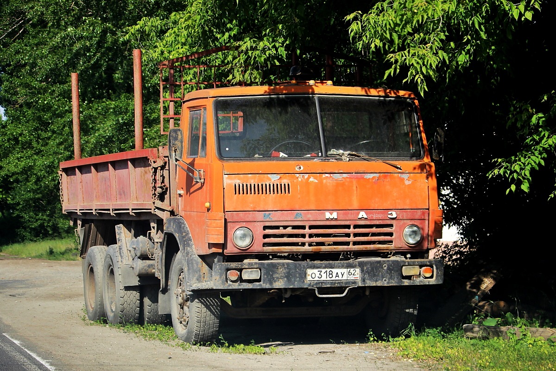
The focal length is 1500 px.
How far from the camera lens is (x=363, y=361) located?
45.6ft

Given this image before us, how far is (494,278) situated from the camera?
1920 cm

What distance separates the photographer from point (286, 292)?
14539 millimetres

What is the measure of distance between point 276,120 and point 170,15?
1905cm

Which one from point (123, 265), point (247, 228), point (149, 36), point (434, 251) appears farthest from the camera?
point (149, 36)

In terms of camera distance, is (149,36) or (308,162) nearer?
(308,162)

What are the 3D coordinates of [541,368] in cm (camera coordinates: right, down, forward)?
(218, 151, 1239)

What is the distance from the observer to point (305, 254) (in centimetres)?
1454

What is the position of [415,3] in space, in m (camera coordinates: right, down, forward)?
(1.25, -1.66, 13.67)

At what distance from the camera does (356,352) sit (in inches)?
588

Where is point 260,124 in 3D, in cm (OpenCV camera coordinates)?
(-18, -60, 1485)

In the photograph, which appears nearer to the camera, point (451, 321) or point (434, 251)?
point (451, 321)

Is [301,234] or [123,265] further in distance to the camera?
[123,265]

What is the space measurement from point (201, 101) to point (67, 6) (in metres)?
33.0

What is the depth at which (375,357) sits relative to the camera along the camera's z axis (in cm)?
1434

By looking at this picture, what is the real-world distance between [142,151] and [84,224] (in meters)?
6.67

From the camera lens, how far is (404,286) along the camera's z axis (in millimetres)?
15164

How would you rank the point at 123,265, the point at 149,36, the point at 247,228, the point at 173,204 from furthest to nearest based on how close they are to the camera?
the point at 149,36, the point at 123,265, the point at 173,204, the point at 247,228

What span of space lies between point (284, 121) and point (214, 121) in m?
0.71

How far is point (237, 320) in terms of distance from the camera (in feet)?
65.1

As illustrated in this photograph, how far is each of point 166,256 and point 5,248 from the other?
1813 inches

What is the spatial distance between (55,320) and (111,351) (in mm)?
5990

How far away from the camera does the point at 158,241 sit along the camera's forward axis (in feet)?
58.5
